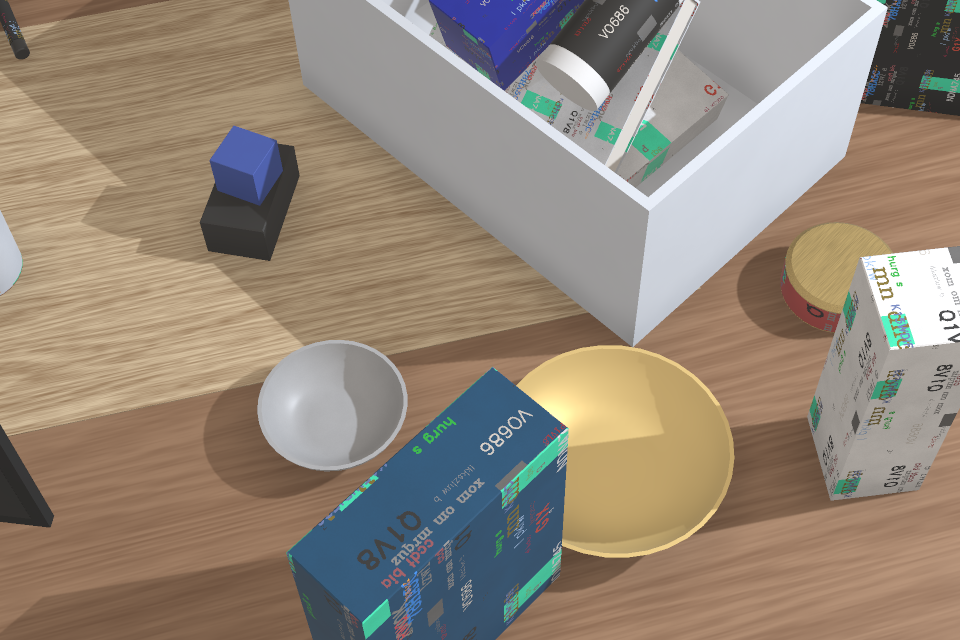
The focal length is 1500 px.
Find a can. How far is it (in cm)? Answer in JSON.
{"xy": [825, 270], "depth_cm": 113.1}
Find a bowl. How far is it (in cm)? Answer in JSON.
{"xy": [332, 405], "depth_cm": 111.1}
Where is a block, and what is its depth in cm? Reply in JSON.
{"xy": [246, 165], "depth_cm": 114.1}
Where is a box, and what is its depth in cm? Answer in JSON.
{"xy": [890, 374], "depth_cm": 92.0}
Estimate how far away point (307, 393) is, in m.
1.11
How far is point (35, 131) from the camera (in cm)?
126.6
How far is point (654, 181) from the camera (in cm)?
122.0
